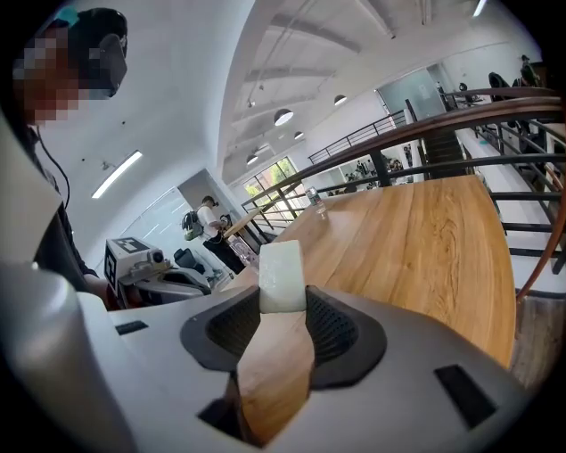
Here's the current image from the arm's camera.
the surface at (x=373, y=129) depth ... 3.58 m
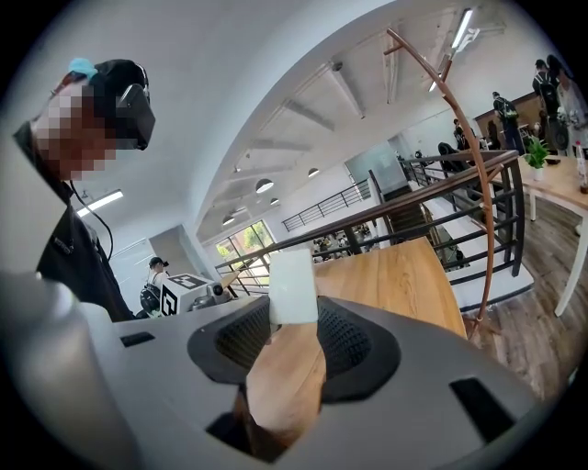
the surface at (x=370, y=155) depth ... 4.74 m
